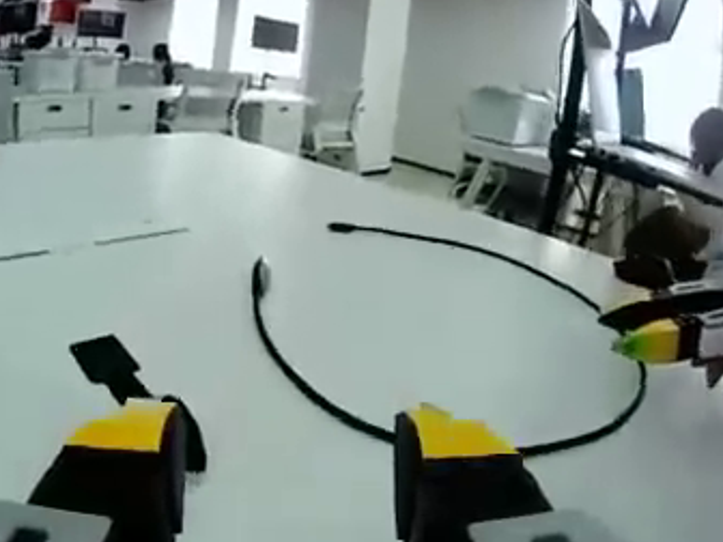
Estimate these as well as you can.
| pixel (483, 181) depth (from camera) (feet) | 7.0 |
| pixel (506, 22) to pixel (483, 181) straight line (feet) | 10.4 |
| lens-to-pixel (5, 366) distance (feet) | 0.7 |
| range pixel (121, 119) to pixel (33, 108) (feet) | 1.7 |
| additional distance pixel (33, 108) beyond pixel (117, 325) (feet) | 4.6 |
